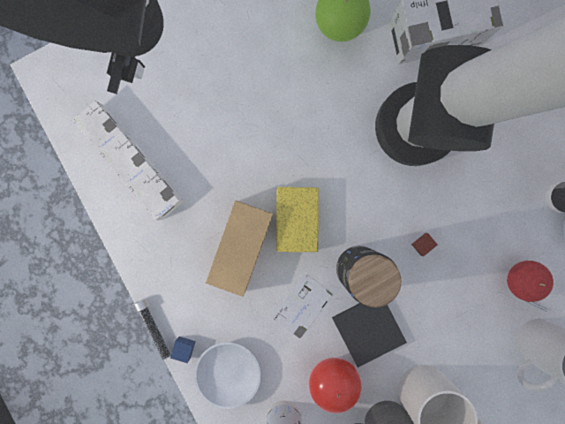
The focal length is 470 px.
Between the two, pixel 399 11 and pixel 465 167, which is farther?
pixel 465 167

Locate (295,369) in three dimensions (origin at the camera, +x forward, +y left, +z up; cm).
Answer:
(72.7, -2.0, -24.4)

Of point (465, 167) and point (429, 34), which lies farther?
point (465, 167)

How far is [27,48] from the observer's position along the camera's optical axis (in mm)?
1529

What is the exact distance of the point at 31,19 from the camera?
25.6 cm

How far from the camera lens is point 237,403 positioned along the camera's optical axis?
706 millimetres

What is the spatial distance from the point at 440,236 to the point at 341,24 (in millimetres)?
347

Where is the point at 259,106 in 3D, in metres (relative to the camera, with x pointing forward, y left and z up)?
(0.724, 0.036, 0.163)

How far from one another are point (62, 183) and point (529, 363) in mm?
1405

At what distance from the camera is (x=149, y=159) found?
72.3 centimetres

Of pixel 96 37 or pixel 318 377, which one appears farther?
pixel 318 377

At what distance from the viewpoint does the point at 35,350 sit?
60.39 inches

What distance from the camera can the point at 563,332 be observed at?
0.649m

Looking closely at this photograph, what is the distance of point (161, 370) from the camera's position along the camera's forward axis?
5.033 feet

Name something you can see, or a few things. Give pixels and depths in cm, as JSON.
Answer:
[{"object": "box", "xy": [441, 25], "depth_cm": 64.6}, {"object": "cube", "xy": [183, 349], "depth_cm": 69.9}, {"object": "sponge", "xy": [297, 219], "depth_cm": 69.6}]

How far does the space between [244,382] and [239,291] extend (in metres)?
0.153

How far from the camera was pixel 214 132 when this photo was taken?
72.5cm

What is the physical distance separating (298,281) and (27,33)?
525 mm
